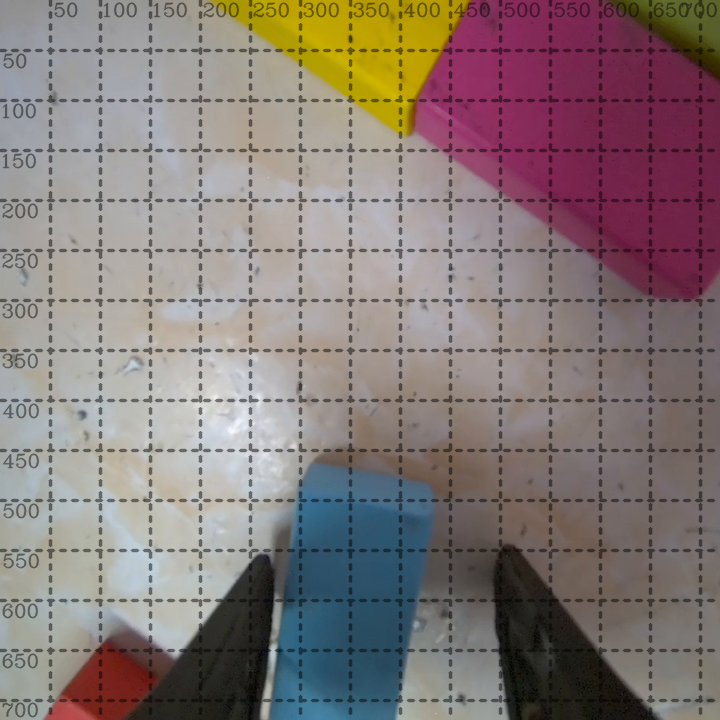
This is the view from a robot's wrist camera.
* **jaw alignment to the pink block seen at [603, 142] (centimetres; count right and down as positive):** (+4, -9)
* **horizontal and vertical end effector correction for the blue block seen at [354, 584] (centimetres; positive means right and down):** (+0, -1)
